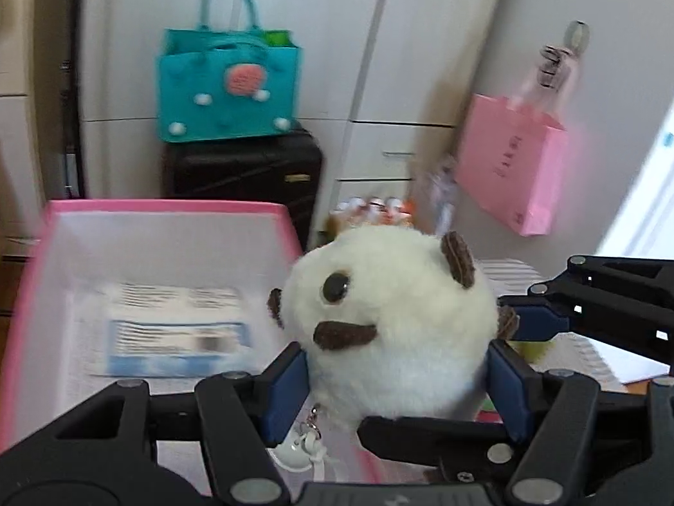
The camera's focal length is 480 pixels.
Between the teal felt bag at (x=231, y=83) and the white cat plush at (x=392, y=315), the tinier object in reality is the white cat plush.
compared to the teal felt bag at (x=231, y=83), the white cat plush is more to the right in this shot.
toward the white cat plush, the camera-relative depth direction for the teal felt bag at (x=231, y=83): closer
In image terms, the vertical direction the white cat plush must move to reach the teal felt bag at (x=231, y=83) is up.
